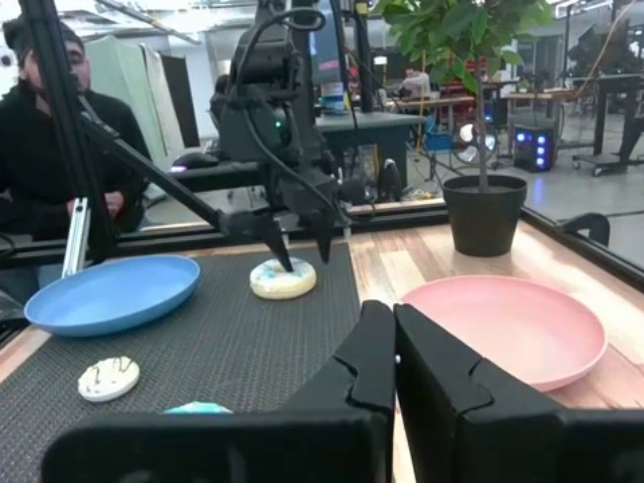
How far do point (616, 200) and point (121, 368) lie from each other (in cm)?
356.0

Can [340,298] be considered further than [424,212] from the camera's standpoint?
No

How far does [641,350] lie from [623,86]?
161.15 inches

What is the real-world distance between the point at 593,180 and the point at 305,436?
14.070 ft

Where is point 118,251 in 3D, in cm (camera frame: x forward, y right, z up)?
(75.6, -34.2, -1.7)

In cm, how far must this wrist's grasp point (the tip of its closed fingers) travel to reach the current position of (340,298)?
43.0

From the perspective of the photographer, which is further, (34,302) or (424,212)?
(424,212)

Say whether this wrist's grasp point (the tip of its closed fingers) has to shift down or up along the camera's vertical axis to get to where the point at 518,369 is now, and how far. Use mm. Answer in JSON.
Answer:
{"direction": "down", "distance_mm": 90}

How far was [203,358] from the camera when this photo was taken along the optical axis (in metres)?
0.44

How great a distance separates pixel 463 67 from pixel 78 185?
60.5 centimetres

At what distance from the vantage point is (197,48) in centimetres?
381.2

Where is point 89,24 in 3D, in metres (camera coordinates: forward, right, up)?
(3.722, -1.919, 1.794)

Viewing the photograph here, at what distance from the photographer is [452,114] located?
3.50 m

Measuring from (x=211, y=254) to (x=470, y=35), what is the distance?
50.3cm

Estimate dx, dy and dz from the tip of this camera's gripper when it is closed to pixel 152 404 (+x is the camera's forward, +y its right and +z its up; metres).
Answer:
(0.274, -0.163, -0.121)

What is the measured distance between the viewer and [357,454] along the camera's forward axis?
0.04 m

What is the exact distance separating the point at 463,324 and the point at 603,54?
161.59 inches

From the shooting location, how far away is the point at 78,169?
27.60 inches

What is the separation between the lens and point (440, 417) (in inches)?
2.60

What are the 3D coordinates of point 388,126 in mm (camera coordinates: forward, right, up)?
(1416, 220, 375)

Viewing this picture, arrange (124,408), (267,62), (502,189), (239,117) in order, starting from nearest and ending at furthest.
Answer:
(124,408) < (239,117) < (267,62) < (502,189)

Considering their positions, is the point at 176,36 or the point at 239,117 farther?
the point at 176,36

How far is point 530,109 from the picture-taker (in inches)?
149.07

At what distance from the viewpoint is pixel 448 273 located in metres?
0.57

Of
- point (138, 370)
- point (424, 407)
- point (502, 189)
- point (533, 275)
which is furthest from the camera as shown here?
point (502, 189)

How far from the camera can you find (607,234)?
629 mm

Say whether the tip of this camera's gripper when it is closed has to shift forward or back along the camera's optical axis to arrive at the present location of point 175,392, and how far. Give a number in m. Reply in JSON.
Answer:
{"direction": "forward", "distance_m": 0.287}
